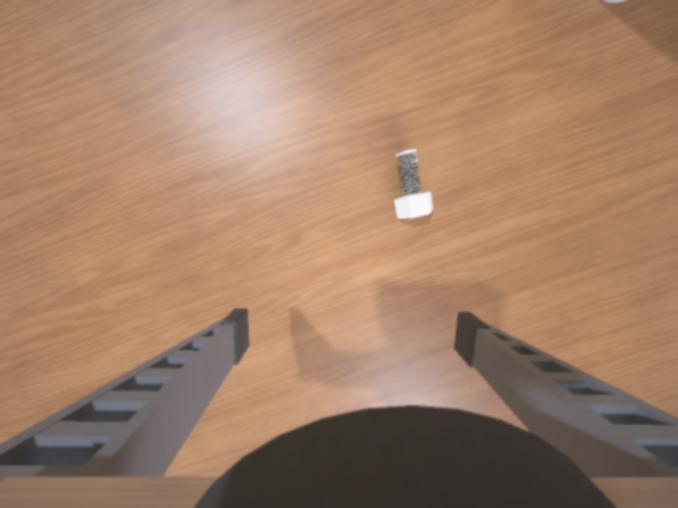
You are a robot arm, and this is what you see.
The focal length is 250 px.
<question>Depth reading at the bolt at [412, 189]? No need to be exact. Answer in a sentence.</question>
<answer>Its depth is about 14 centimeters.</answer>
<question>How far does the camera sit from the surface at [53, 103]? No need to be exact. Answer in a sentence.</question>
<answer>The surface at [53, 103] sits about 14 centimeters away.</answer>
<question>Tell me how far into the scene the surface at [547, 147] sits, measured from the camera. No need to be exact. Answer in a sentence.</question>
<answer>It's about 15 centimeters away.</answer>
<question>I want the one farther from the camera, the surface at [615, 27] or the surface at [676, 236]. Answer in a sentence.</question>
<answer>The surface at [676, 236], it's more distant.</answer>
<question>how far between the surface at [213, 166] and the surface at [8, 242]
No need to be exact. Answer in a sentence.</question>
<answer>That's roughly 14 centimeters.</answer>
